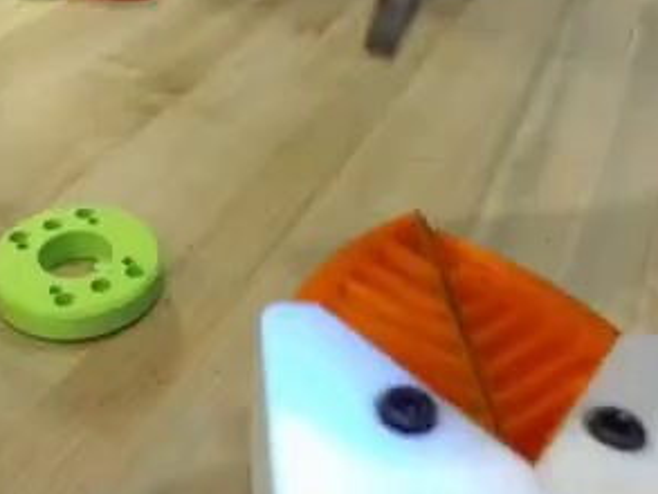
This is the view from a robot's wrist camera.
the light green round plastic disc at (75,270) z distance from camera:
17in.
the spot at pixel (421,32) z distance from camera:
28in.
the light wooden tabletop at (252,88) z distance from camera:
24in.
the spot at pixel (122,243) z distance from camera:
16in.
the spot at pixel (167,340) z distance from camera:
16in.
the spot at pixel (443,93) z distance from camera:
24in.
